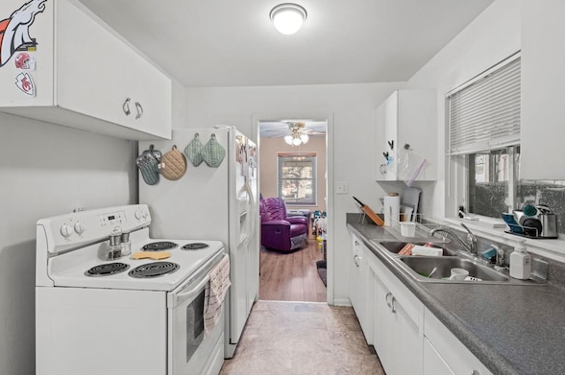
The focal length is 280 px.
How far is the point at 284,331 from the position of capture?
2.45m

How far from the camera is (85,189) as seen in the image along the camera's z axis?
1.67 meters

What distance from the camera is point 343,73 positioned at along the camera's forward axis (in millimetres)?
2659

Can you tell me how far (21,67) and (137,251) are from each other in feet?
3.63

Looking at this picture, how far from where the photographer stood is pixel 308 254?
4997 mm

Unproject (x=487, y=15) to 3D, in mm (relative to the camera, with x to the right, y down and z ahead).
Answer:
(1190, -999, 1649)

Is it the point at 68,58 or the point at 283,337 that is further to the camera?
the point at 283,337

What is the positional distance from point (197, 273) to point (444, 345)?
3.66 ft

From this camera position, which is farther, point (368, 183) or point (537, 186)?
point (368, 183)

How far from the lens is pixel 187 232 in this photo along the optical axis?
2092 mm

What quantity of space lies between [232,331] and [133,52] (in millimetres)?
1921

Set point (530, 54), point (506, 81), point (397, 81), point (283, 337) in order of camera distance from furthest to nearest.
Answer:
point (397, 81)
point (283, 337)
point (506, 81)
point (530, 54)

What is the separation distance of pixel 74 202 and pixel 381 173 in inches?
94.3

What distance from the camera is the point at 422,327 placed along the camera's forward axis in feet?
3.97

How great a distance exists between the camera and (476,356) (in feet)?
2.69

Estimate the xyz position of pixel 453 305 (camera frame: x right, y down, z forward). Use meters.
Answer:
(0.60, 0.42, 1.02)

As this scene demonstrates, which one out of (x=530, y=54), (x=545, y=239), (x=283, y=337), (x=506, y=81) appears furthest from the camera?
(x=283, y=337)

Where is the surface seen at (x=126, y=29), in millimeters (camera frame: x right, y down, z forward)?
(-1042, -1059, 1872)

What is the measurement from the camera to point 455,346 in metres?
0.95

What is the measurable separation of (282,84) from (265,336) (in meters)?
2.40

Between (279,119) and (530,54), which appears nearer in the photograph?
(530,54)

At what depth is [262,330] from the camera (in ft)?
8.10

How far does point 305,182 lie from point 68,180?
5.52 m
